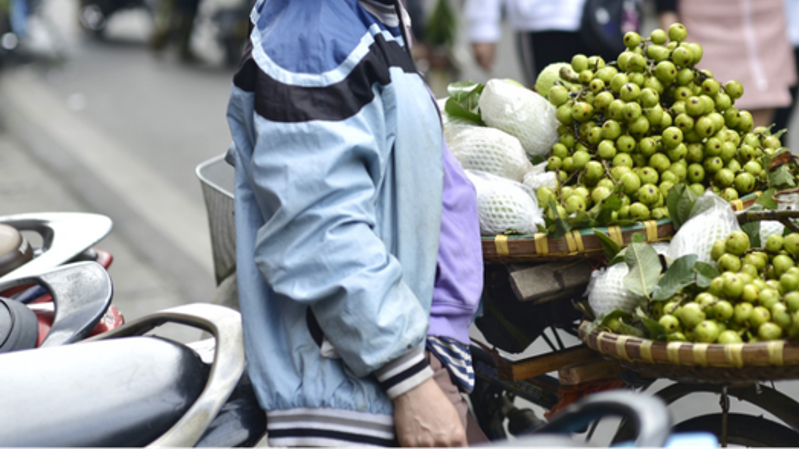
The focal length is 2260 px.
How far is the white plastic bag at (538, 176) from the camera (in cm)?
481.6
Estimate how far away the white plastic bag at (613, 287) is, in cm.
427.0
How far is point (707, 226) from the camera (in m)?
4.297
